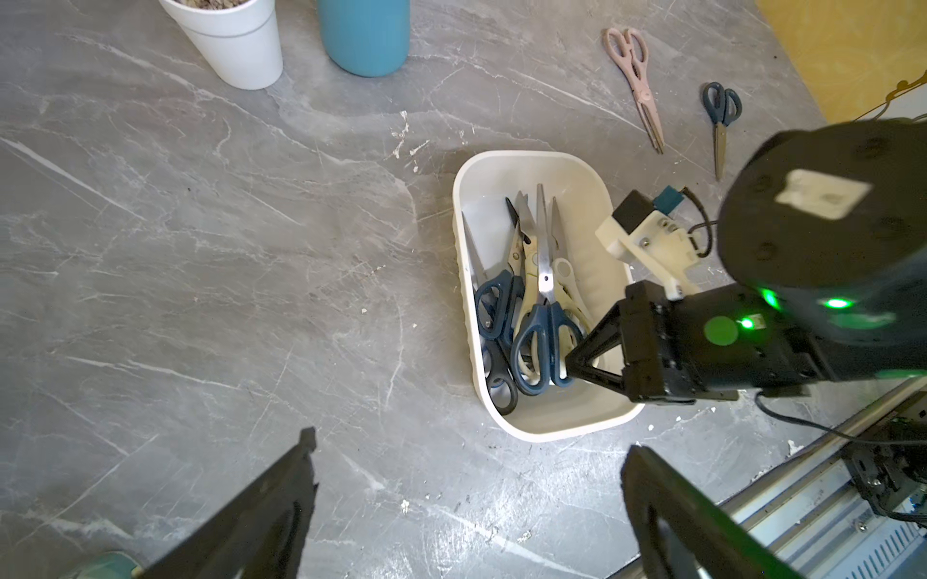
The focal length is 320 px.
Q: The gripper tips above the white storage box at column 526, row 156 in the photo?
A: no
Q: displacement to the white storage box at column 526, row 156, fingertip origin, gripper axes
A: right 0.060 m, up 0.046 m, forward 0.273 m
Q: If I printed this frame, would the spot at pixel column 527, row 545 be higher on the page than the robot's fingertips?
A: no
